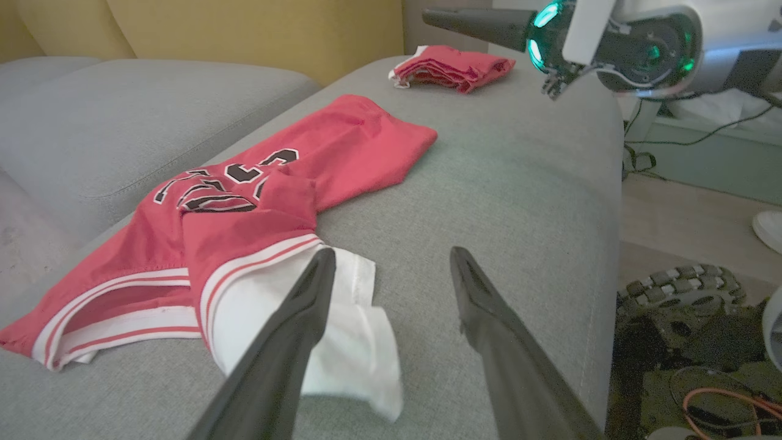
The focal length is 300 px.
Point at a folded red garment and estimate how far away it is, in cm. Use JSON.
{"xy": [452, 63], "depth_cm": 46.0}
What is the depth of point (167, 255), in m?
0.24
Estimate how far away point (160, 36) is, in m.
1.07
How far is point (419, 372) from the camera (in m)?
0.18
